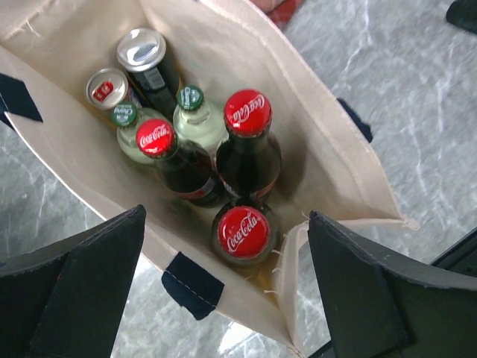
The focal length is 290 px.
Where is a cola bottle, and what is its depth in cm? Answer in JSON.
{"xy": [182, 163], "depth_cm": 24.9}
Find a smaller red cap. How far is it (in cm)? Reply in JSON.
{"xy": [154, 136], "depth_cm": 20.1}
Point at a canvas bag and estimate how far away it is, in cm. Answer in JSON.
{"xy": [229, 48], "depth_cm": 26.9}
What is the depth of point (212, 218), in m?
0.424
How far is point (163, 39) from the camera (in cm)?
32.7
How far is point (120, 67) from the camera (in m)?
0.344
